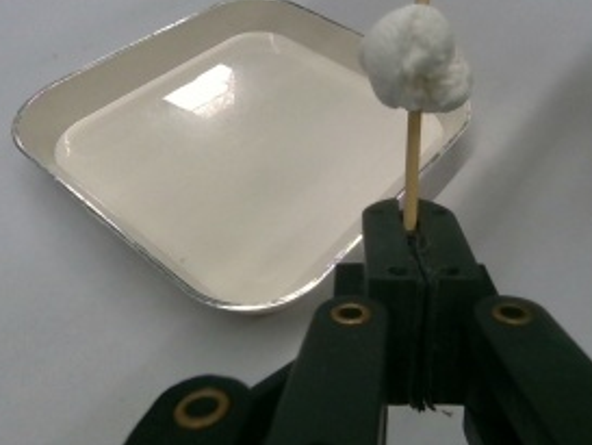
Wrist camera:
1. Does the spot at pixel 428,44 sit beyond the 0.06 meters mark from the camera?
Yes.
2. What's the depth of the spot at pixel 9,109 in this frame? (Unit: metres)
0.230 meters.
3. How far into the scene is the spot at pixel 393,126, counting from the camera? (Unit: metres)
0.214 meters.
